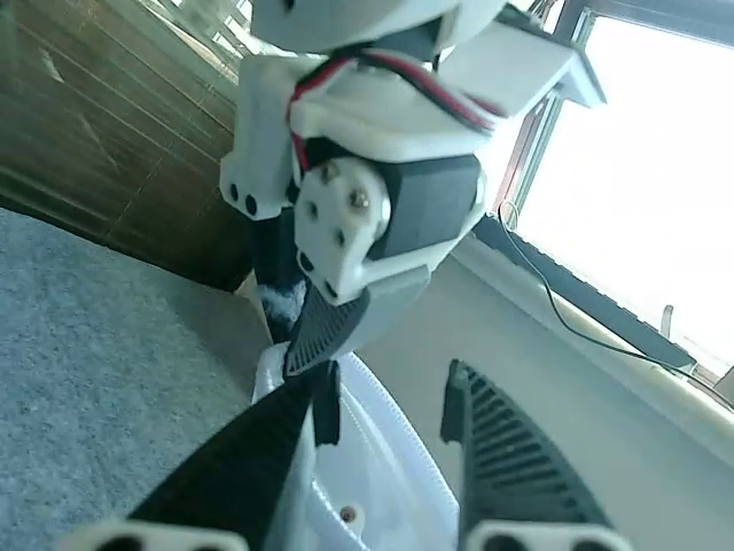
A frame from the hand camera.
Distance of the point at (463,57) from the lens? 15.0 cm.
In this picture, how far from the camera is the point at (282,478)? 8.8 cm.
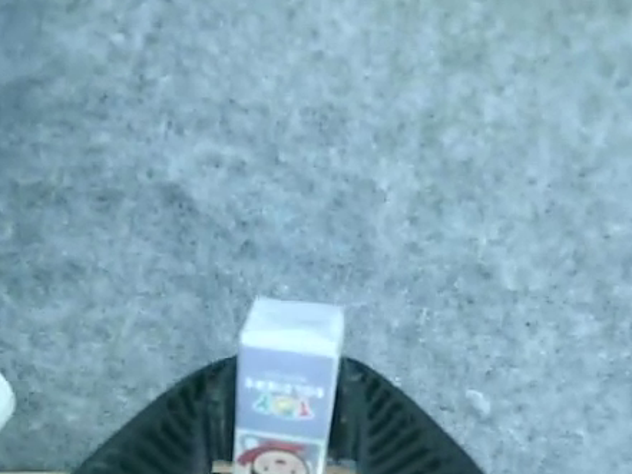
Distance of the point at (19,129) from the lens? 15.6 cm.
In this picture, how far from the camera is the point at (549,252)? 15.4 cm.
